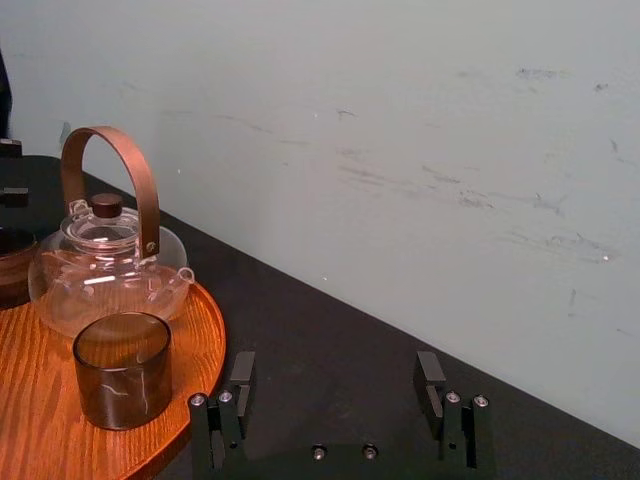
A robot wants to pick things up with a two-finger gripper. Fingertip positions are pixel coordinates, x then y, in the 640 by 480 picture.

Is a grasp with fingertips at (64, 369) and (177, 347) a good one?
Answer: Yes

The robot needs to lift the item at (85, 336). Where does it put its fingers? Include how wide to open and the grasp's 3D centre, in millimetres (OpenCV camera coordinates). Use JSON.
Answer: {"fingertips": [[59, 375], [182, 349]], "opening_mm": 87, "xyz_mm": [-154, 90, 306]}

